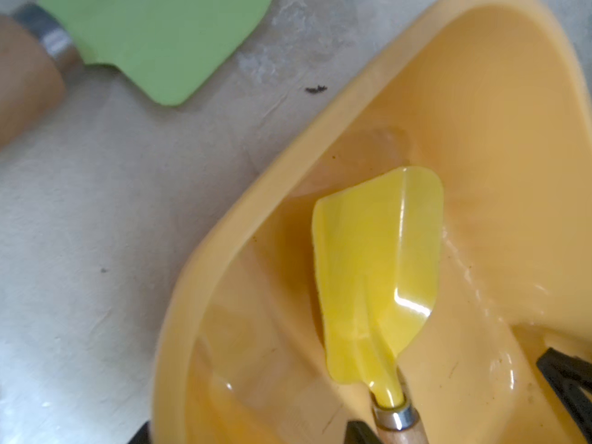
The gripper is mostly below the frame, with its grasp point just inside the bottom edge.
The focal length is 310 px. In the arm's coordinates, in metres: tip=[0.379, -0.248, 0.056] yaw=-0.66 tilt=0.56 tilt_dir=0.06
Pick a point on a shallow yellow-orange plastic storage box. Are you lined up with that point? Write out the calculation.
Shallow yellow-orange plastic storage box: at (469, 102)
Where the gripper would land: (223, 389)
Offset right in the picture ≈ 0.087 m
Offset up in the picture ≈ 0.105 m
Picture right, in the arm's axes = (cos(yaw), sin(yaw)) = (cos(-0.66), sin(-0.66)) = (0.790, -0.613)
Picture up, in the arm's axes = (-sin(yaw), cos(yaw)) = (0.613, 0.790)
Move = offset right × picture right + offset up × picture up = 0.087 × (0.790, -0.613) + 0.105 × (0.613, 0.790) = (0.133, 0.030) m
New position = tip + move = (0.379, -0.248) + (0.133, 0.030) = (0.512, -0.218) m
Distance to move = √(0.133² + 0.030²) = 0.136 m
Lined up (within 0.02 m)? 0.136 ≥ 0.02, so no
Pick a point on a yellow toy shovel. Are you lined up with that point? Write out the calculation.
Yellow toy shovel: at (375, 226)
Where the gripper would land: (223, 389)
Offset right in the picture ≈ 0.058 m
Offset up in the picture ≈ 0.061 m
Picture right, in the arm's axes = (cos(yaw), sin(yaw)) = (cos(-0.66), sin(-0.66)) = (0.790, -0.613)
Picture up, in the arm's axes = (-sin(yaw), cos(yaw)) = (0.613, 0.790)
Move = offset right × picture right + offset up × picture up = 0.058 × (0.790, -0.613) + 0.061 × (0.613, 0.790) = (0.083, 0.013) m
New position = tip + move = (0.379, -0.248) + (0.083, 0.013) = (0.462, -0.235) m
Distance to move = √(0.083² + 0.013²) = 0.084 m
Lined up (within 0.02 m)? 0.084 ≥ 0.02, so no
